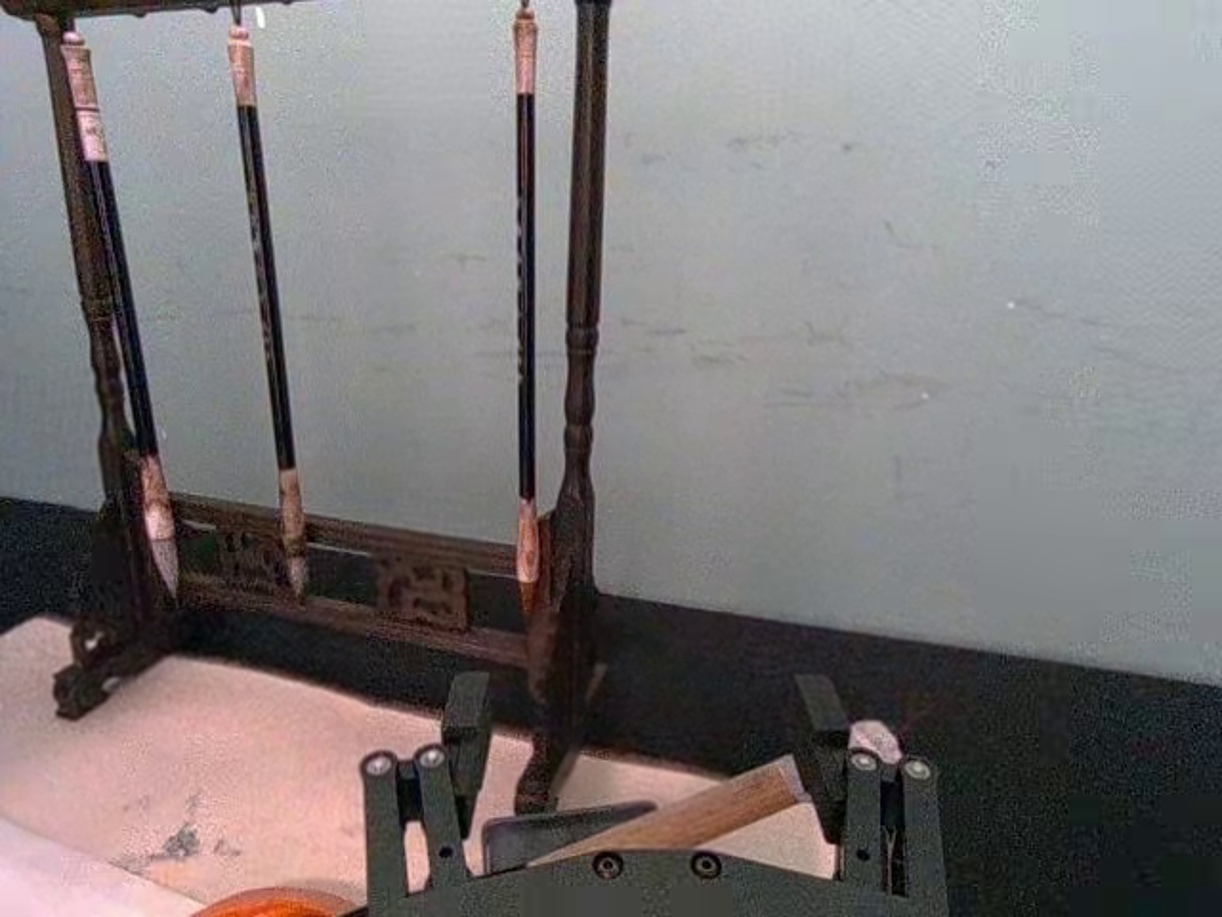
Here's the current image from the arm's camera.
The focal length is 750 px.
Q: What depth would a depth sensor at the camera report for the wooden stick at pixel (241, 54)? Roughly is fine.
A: 29 centimetres.
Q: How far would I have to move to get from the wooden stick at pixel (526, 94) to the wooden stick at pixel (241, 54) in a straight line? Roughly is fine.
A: 12 centimetres.
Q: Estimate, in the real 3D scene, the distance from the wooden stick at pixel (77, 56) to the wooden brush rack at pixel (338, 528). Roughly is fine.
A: 23 centimetres.
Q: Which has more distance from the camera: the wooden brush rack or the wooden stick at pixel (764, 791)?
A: The wooden brush rack.
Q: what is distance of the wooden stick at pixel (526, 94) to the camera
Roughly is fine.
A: 26 centimetres.
